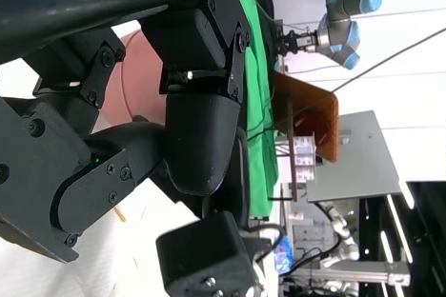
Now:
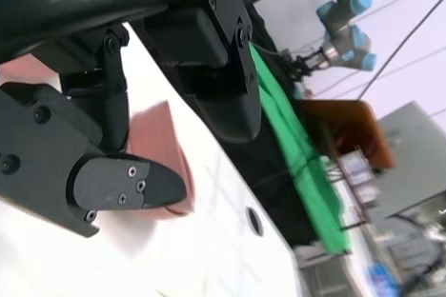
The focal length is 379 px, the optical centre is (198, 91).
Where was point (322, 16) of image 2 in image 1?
[329, 2]
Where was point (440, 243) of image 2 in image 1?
[340, 236]
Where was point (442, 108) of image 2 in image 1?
[393, 126]
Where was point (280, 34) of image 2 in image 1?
[282, 3]
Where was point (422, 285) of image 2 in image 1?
[310, 265]
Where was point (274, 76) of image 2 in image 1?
[264, 42]
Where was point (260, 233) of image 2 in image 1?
hidden
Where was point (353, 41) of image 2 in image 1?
[347, 36]
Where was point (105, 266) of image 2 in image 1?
hidden
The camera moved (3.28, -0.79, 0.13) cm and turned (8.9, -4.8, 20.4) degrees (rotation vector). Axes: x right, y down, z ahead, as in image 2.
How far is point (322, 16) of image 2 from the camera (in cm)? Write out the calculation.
In image 1: (329, 2)
Lens distortion: small
Corrected for the turn = (329, 2) rotated by (-8.9, 4.8, -20.4) degrees = (331, 14)
Parallax in x = 331 - 322 = 9 px, too small to triangulate
Depth ~ 134.3 cm
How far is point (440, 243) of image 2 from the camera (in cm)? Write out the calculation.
In image 1: (340, 236)
Lens distortion: small
Corrected for the turn = (340, 236) rotated by (-8.9, 4.8, -20.4) degrees = (446, 242)
Parallax in x = 446 - 440 = 6 px, too small to triangulate
Depth ~ 230.0 cm
